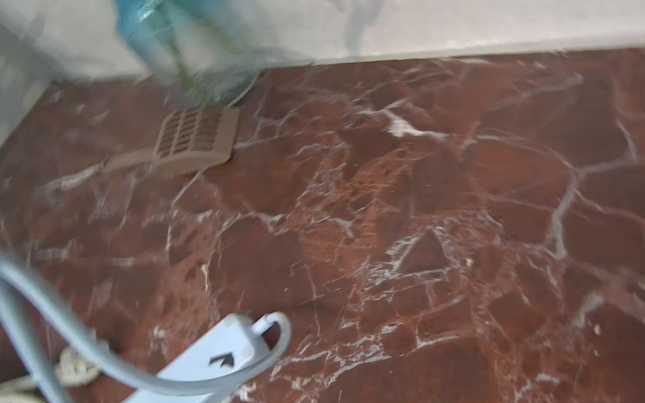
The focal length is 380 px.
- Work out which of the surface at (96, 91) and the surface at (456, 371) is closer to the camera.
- The surface at (456, 371) is closest.
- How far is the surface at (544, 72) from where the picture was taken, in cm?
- Approximately 36.4 cm.
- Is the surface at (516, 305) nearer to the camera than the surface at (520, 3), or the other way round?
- The surface at (516, 305).
